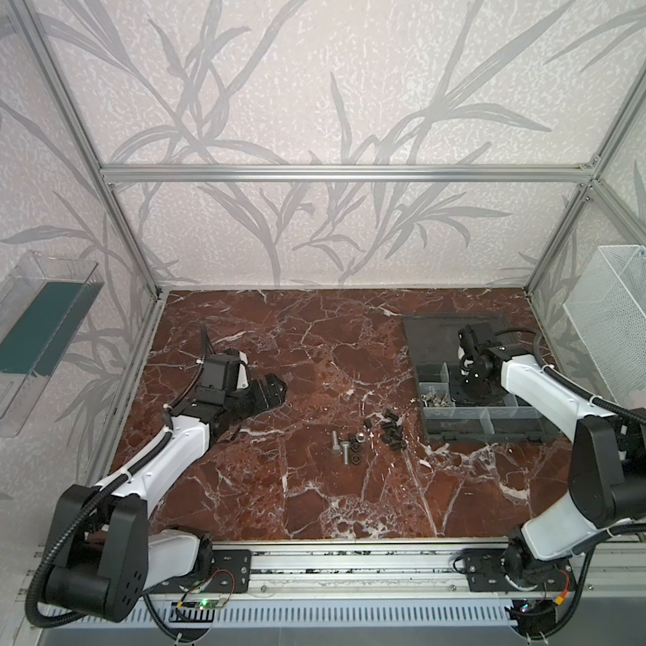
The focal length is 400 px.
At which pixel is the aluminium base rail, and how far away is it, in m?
(321, 564), 0.774 m
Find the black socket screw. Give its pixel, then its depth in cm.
(392, 430), 93.2 cm
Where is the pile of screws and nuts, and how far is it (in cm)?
(350, 453), 89.4 cm
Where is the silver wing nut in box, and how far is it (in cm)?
(432, 399), 96.4 cm
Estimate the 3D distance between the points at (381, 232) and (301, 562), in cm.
83.7
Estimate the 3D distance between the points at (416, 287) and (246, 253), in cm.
53.5
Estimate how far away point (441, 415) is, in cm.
95.2
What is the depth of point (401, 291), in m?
1.235
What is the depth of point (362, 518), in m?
0.819
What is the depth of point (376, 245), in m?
1.164
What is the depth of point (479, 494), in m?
0.850
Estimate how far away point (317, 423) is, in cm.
95.4
